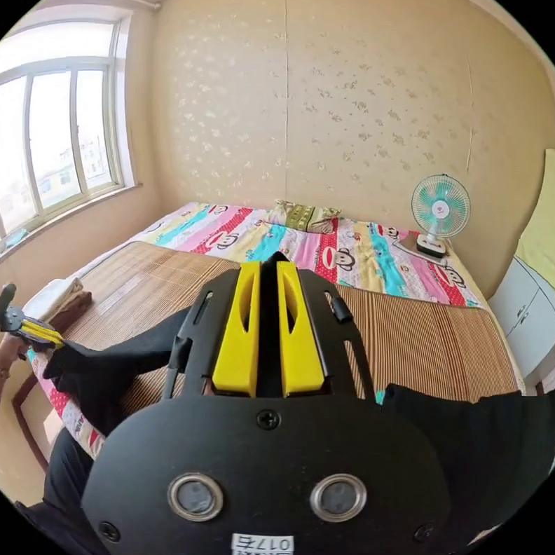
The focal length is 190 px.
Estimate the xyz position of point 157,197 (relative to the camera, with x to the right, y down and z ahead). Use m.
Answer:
(-1.174, -0.774, 1.593)

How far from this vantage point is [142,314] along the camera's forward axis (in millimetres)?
580

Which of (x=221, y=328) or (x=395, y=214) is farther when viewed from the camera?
(x=395, y=214)

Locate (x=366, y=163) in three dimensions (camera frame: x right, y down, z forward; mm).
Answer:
(584, -718, 1055)

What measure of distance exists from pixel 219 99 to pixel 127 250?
1.240 m

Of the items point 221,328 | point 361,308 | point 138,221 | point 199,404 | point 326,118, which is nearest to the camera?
point 199,404

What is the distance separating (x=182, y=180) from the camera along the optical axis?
150.4cm

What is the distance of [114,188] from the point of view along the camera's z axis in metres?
1.221

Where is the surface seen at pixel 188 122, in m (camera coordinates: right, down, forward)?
(-0.703, -1.245, 1.173)

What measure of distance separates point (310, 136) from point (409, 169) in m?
0.682

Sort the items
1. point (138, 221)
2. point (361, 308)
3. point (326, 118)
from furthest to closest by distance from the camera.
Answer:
point (138, 221)
point (326, 118)
point (361, 308)

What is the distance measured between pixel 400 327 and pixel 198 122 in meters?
1.816

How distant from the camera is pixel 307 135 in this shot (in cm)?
105.9

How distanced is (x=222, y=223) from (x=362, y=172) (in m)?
0.989

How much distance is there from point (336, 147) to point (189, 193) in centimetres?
129.5

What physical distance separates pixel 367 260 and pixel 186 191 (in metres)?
1.599

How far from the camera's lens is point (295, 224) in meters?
1.170

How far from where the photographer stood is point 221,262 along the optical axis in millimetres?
856

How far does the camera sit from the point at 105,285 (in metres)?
0.678

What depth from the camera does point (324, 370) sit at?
2.55 inches

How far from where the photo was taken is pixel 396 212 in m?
1.168

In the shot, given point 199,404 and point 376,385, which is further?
point 376,385

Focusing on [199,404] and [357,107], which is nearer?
[199,404]
